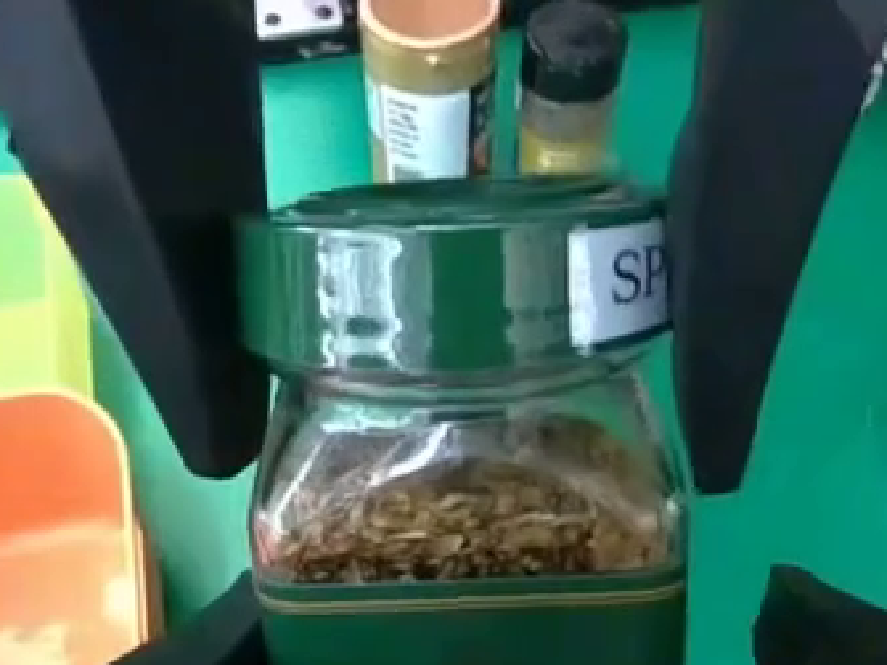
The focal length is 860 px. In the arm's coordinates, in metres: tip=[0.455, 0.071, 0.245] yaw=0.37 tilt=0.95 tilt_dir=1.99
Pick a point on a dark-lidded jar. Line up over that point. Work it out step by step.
Dark-lidded jar: at (469, 510)
Going straight down, the gripper lands at: (524, 613)
Error right in the picture ≈ -0.005 m
Error up in the picture ≈ -0.007 m (as if seen from straight overhead; perspective puts the point's pixel above the landing spot)
Picture right, in the arm's axes = (cos(yaw), sin(yaw)) = (cos(0.37), sin(0.37)) = (0.932, 0.362)
Picture up, in the arm's axes = (-sin(yaw), cos(yaw)) = (-0.362, 0.932)
Move = error right × picture right + error up × picture up = -0.005 × (0.932, 0.362) + (-0.007) × (-0.362, 0.932) = (-0.002, -0.008) m
New position = tip + move = (0.455, 0.071) + (-0.002, -0.008) = (0.453, 0.063) m
Distance to move = √((-0.002)² + (-0.008)²) = 0.008 m
Already lined up (within 0.02 m)? 0.008 < 0.02, so yes
